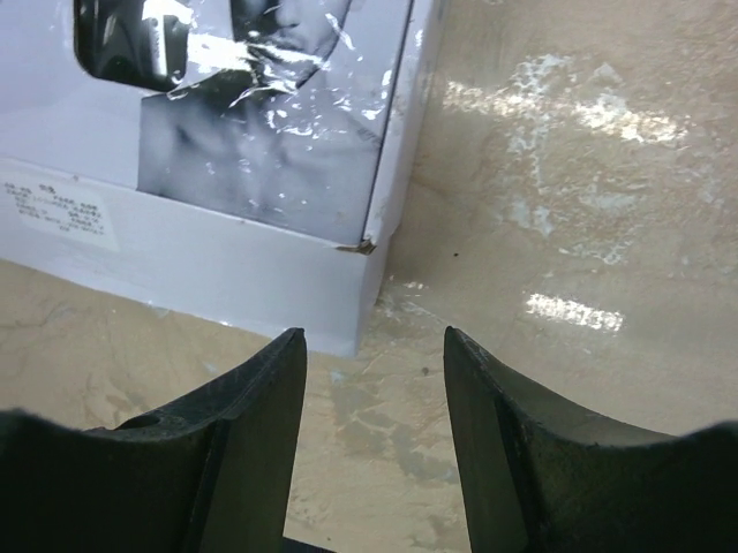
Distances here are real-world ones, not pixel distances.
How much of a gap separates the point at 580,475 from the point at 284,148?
13.7 centimetres

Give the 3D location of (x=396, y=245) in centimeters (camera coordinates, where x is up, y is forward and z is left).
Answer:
(1.8, 22.1, -0.9)

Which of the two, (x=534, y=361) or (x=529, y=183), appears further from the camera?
(x=534, y=361)

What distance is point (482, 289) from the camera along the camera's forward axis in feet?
0.72

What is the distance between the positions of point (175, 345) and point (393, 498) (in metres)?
0.16

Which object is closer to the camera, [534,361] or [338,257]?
[338,257]

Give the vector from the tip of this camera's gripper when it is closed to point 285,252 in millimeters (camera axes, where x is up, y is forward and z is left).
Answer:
(29, 18, 33)

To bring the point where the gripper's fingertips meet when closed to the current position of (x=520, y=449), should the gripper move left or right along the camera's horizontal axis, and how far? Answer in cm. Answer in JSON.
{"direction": "right", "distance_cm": 2.3}

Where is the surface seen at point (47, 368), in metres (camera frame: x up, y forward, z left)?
(-0.054, 0.289, 0.213)

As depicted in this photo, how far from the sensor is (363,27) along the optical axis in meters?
0.14

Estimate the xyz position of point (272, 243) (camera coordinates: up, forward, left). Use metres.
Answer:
(0.015, 0.167, 0.039)

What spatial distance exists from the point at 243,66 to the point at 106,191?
0.07 m

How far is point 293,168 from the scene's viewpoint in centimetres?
15.7

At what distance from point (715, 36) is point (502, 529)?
7.82 inches

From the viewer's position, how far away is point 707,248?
0.19 m

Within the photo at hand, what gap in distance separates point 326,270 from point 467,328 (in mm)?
90

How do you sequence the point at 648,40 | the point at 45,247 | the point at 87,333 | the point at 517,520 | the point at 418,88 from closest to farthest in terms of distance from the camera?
1. the point at 517,520
2. the point at 418,88
3. the point at 648,40
4. the point at 45,247
5. the point at 87,333

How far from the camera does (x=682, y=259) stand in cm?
19.7

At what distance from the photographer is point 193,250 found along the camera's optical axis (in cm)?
17.9

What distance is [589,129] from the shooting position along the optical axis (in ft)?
0.62

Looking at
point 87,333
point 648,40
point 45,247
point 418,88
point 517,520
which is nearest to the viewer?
point 517,520

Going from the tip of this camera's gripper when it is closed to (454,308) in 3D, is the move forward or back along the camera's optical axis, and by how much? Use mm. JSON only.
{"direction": "forward", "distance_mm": 74}

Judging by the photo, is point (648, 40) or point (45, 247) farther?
point (45, 247)

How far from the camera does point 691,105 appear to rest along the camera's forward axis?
0.591ft

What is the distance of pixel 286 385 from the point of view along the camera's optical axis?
114mm

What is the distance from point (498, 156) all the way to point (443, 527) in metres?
0.21

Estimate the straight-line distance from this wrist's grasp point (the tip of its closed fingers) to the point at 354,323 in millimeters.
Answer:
33
